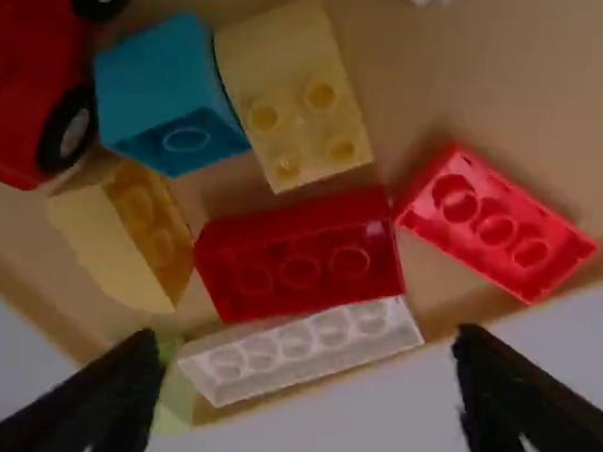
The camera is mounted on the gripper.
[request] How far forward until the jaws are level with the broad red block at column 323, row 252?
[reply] 4.3 centimetres
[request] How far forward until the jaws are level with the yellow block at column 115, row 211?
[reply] 3.5 centimetres
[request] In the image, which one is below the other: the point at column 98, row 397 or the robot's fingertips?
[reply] the point at column 98, row 397
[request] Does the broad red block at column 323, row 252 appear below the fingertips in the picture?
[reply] no
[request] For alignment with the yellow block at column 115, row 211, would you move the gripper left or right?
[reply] left
